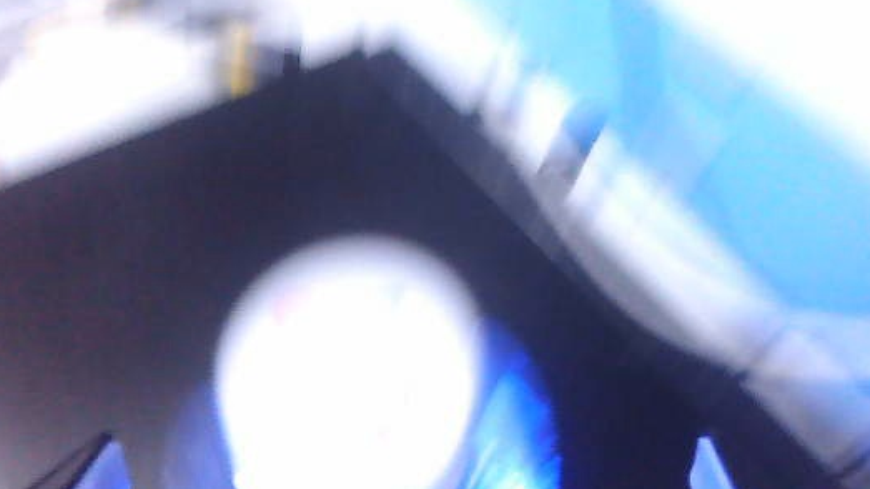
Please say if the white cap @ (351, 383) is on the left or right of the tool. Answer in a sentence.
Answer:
Horizontally, the white cap @ (351, 383) is offset from the gripper to the left.
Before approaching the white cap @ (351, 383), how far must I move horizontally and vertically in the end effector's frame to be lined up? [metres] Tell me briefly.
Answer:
Go 0.042m to the left and 0.146m down.
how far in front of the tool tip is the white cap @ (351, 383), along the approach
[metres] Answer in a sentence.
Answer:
Depth-wise, along the approach, the white cap @ (351, 383) lies in front of the fingers by 0.131m.
